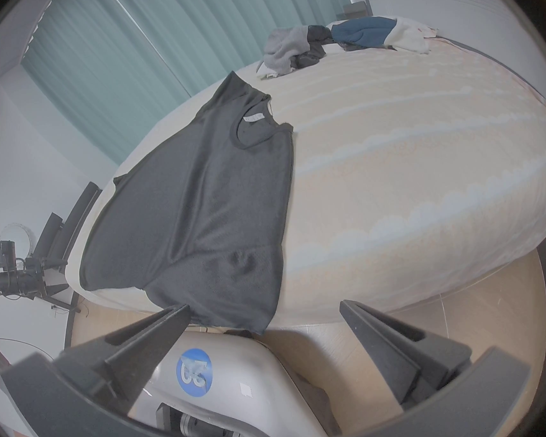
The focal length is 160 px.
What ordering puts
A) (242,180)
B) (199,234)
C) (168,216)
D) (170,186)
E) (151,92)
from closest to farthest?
(199,234), (242,180), (168,216), (170,186), (151,92)

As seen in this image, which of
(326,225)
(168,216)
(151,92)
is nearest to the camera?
(326,225)

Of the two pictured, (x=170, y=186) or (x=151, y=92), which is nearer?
(x=170, y=186)

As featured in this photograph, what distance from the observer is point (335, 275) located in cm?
10.8

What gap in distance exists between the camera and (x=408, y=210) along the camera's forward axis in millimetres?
95

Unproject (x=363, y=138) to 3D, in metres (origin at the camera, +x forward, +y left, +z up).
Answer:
(0.136, -0.086, 0.074)

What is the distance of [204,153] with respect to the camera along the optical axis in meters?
0.24

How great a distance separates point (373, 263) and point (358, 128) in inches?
5.16

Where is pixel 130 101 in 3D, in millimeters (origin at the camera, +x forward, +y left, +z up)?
(1167, 1512, 1300)

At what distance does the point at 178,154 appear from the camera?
301 millimetres

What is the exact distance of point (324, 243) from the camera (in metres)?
0.11

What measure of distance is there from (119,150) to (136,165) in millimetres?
2180

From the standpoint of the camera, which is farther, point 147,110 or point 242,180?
point 147,110

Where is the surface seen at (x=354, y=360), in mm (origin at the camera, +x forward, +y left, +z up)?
(323, -220, -368)

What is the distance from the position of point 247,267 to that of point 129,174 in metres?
0.61

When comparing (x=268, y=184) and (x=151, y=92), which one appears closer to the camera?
(x=268, y=184)

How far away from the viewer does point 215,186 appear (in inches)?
7.07

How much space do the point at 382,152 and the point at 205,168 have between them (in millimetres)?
212

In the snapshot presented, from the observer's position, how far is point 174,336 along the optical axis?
65 mm

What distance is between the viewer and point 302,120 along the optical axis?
0.19 meters

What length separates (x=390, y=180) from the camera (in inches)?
4.23

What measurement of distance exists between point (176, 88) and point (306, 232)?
1.93 meters

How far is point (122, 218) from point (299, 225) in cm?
37.2
